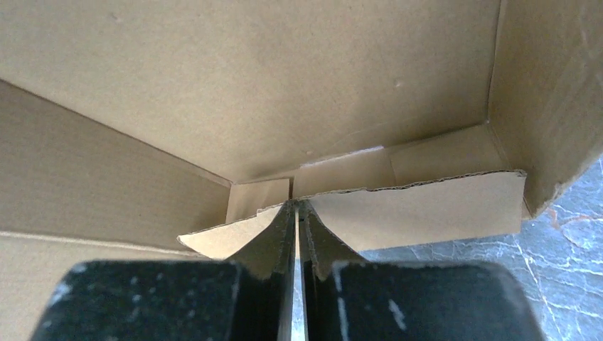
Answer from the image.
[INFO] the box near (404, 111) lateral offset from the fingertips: right by 5 cm
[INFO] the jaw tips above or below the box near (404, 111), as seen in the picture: below
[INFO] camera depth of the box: 15 cm
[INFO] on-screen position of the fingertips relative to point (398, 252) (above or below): above
